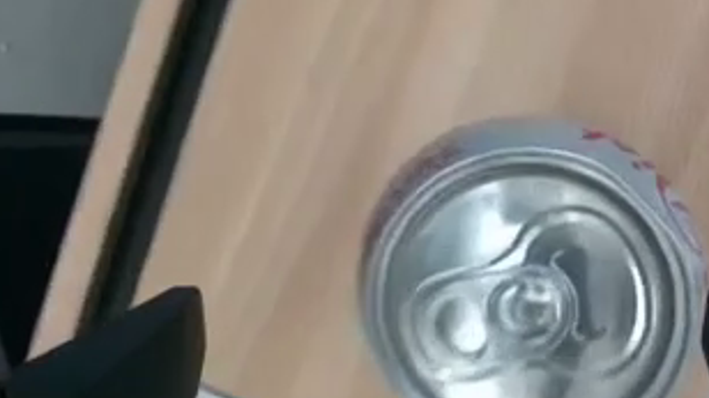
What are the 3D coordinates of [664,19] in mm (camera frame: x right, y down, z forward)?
(94, -55, 221)

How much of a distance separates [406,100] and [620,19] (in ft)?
0.24

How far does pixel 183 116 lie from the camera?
0.939 ft

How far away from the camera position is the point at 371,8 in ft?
0.81

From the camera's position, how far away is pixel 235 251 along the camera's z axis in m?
0.28

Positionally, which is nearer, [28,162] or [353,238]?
[353,238]

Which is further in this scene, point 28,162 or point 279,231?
point 28,162

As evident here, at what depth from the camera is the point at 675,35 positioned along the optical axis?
8.70 inches

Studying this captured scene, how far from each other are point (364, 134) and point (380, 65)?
0.95 inches

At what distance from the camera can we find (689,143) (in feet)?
0.73

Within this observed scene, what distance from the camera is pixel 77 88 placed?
1254 mm

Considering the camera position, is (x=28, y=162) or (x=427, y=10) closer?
(x=427, y=10)

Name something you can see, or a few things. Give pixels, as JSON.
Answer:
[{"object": "silver Diet Coke can", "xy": [530, 318]}]

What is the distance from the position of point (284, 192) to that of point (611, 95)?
0.383ft

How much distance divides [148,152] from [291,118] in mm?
64

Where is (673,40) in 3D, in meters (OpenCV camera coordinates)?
(0.097, -0.048, 0.221)

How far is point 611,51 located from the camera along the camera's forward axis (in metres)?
0.23

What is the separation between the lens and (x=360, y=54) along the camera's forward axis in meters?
0.25
